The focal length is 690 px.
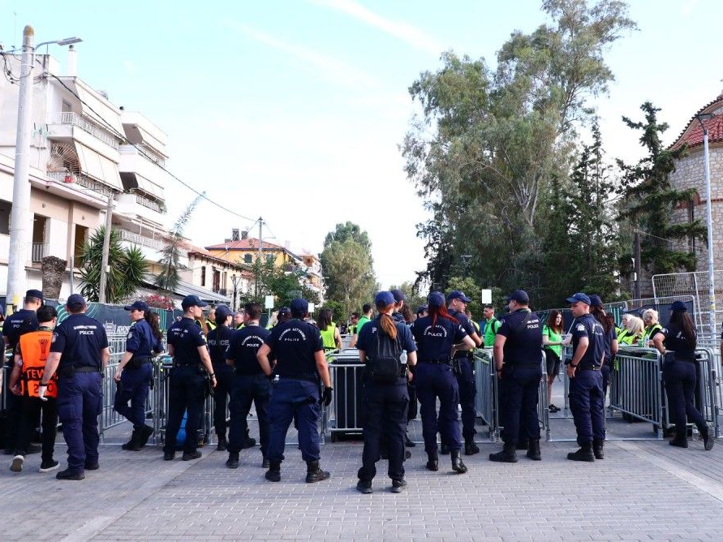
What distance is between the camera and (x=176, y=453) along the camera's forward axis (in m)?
9.02

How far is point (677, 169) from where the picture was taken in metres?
33.5

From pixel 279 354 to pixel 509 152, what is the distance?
2942cm

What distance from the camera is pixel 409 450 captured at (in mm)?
8884

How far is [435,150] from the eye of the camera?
35362 mm

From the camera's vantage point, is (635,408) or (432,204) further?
(432,204)

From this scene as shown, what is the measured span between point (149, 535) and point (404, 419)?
104 inches

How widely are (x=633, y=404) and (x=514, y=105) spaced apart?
27.7 m

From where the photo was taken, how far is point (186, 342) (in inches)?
329

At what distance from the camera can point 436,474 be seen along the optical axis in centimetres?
762

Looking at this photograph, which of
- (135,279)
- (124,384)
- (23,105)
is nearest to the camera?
(124,384)

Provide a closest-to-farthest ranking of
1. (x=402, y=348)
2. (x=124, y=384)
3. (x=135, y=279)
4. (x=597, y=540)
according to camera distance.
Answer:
(x=597, y=540), (x=402, y=348), (x=124, y=384), (x=135, y=279)

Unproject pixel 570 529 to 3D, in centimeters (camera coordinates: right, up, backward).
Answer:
(168, -207, -549)

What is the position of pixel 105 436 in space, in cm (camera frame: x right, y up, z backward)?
(-386, -249, -1043)

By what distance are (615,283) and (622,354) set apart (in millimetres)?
22367

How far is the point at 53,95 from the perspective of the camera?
118 feet

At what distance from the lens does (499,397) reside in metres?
9.49

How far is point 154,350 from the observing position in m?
9.54

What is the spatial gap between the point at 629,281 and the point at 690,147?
22.7ft

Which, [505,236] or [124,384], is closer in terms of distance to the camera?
[124,384]

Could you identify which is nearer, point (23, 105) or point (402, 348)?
point (402, 348)

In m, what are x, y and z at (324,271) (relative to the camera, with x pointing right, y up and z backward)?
(-3.98, -0.05, -75.24)

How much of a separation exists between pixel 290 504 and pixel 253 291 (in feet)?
129
